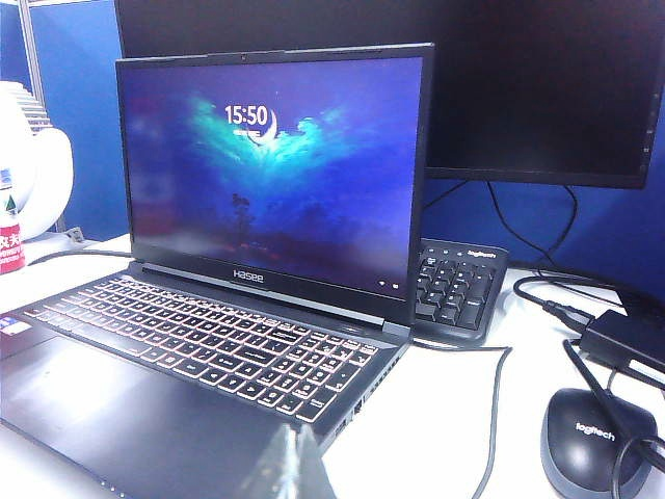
1. pointing at the mouse: required horizontal and vertical move
Right by 14.5cm, then down by 15.3cm.
2. Looking down the gripper's axis, how far ahead of the tips is the mouse?
11.5cm.
3. From the wrist camera view, how far is the separate black keyboard at pixel (460, 280) from the fingertips?
41.9cm.
